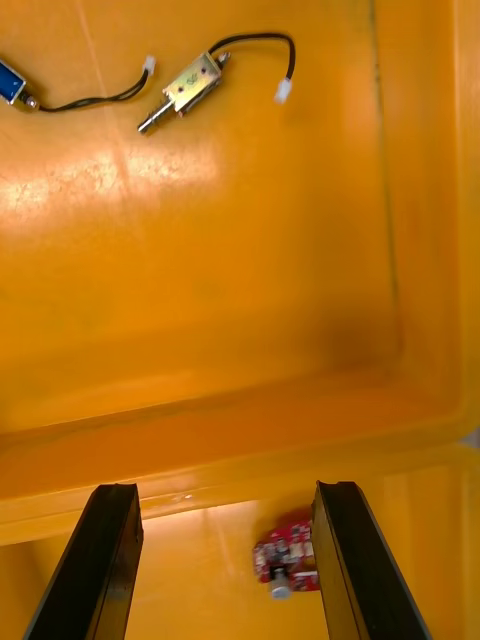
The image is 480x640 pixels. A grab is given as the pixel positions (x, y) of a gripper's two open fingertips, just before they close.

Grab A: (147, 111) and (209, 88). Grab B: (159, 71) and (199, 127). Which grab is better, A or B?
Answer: B

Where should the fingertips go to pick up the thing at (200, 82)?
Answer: [[158, 70], [198, 129]]

